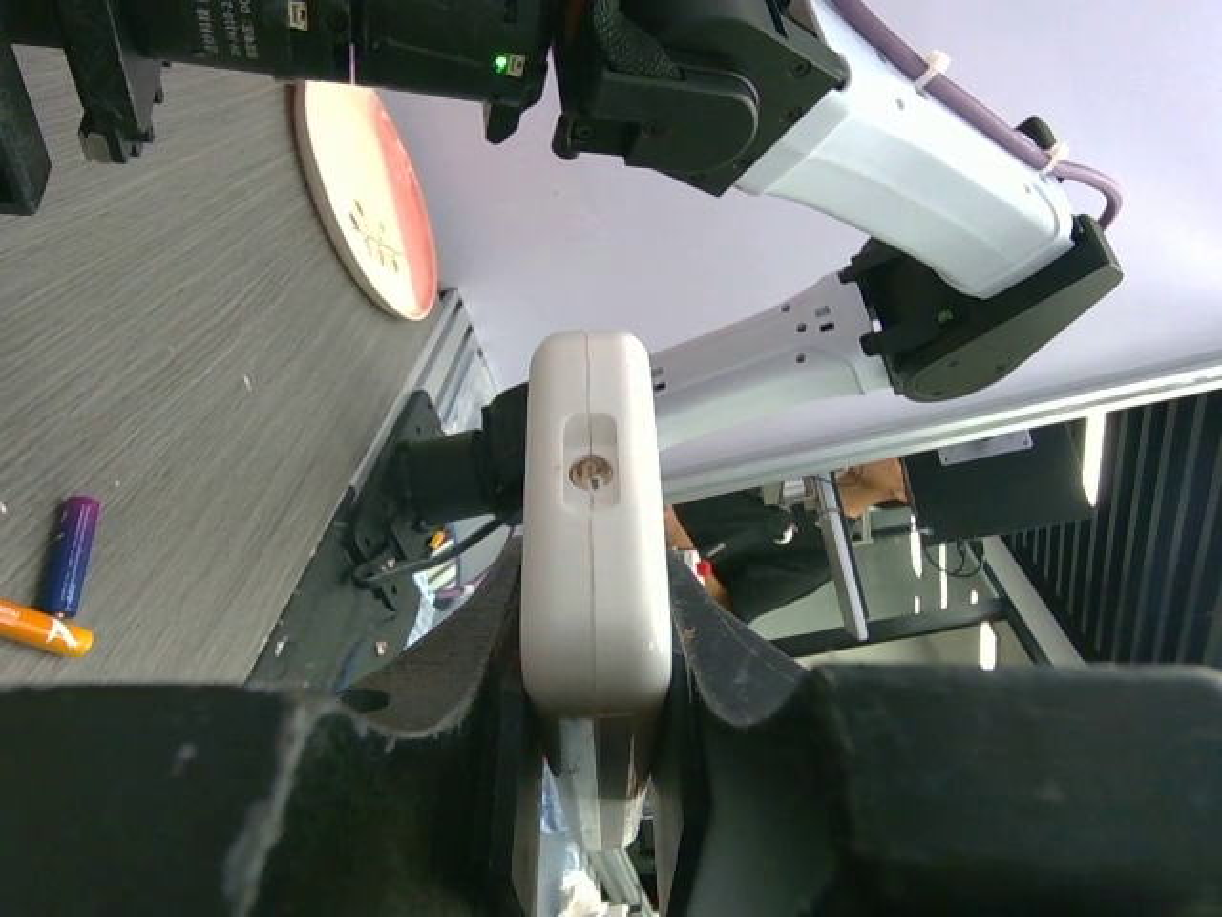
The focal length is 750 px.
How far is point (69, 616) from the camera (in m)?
0.25
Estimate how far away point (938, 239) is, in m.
0.32
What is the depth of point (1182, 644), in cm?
329.9
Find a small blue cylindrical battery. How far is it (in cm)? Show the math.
Position in the image: (79, 516)
Endpoints: (57, 616), (84, 496)
Span in pixels = √((84 − 57)² + (616 − 496)²) = 123 px
True span ≈ 4.3 cm
Depth = focal length × true span ÷ span in pixels = 750 × 4.3 ÷ 123 = 26.2 cm
